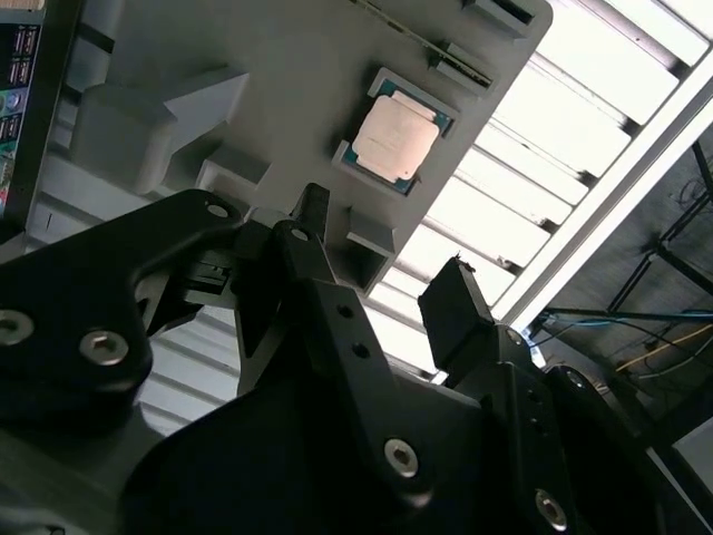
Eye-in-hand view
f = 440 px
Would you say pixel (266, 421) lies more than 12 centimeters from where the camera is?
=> No.
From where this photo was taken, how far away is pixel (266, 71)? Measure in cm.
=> 26.2 centimeters.
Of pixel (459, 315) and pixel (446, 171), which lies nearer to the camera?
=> Pixel (459, 315).
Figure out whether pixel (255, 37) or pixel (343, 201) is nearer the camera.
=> Pixel (255, 37).
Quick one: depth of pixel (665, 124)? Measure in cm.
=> 27.9 centimeters.
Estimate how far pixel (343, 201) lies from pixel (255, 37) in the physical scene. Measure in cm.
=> 11.1 centimeters.
